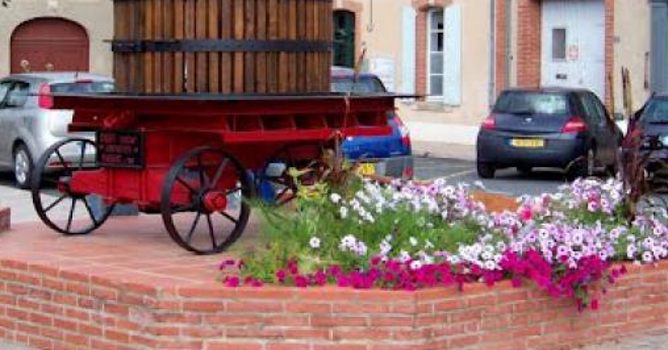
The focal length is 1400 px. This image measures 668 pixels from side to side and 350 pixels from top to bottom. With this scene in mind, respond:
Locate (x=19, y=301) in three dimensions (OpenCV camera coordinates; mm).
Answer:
(-1678, 676, 7471)

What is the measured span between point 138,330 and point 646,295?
9.41 feet

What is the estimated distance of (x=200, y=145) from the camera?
8.47m

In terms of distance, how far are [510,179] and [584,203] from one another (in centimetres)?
1422

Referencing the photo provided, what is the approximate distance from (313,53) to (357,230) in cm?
188

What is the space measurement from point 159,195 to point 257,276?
1.77m

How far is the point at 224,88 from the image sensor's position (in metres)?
8.48

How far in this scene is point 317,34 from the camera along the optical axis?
28.9 ft

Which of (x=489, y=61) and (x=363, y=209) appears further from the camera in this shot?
(x=489, y=61)

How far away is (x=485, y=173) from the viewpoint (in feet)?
74.8

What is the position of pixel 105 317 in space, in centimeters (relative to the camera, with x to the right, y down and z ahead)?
(-112, 70, 688)

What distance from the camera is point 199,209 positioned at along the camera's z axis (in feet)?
26.6

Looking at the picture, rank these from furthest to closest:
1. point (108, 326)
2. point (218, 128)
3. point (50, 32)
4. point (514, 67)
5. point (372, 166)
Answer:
point (50, 32) → point (514, 67) → point (372, 166) → point (218, 128) → point (108, 326)

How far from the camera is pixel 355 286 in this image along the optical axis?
662 cm

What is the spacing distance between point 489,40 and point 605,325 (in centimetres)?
2432

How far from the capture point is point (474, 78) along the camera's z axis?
31.8 meters

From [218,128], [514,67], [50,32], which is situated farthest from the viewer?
[50,32]

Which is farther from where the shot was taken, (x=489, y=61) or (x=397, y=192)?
(x=489, y=61)

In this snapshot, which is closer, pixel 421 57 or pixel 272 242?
pixel 272 242

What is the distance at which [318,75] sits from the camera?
8956 mm

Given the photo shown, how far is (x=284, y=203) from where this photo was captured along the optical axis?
8767 millimetres

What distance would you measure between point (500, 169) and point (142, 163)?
15.5m

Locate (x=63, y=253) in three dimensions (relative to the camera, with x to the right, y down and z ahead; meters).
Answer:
(-1.57, 0.45, 8.13)
